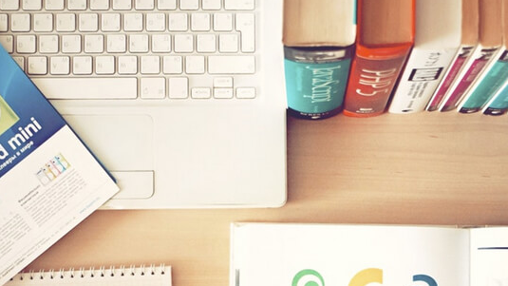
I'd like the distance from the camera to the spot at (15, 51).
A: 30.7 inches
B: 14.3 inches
A
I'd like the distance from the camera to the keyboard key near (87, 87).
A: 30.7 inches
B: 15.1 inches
A
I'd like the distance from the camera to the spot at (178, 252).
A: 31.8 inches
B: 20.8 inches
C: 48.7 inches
A
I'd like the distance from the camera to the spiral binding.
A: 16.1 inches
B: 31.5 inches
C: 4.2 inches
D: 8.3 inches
B
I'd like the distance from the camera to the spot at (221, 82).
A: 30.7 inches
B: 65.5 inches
A
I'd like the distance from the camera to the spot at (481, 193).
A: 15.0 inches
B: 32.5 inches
B
